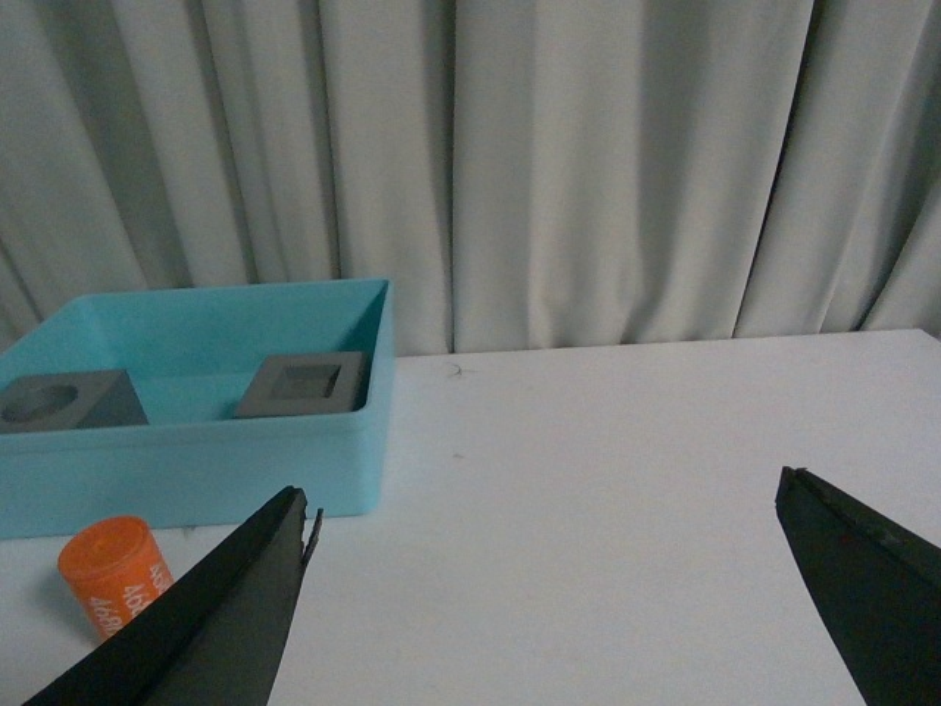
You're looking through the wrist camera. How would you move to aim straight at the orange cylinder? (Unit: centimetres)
left 20.3 and down 18.4
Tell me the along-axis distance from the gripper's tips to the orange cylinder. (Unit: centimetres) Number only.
14.0
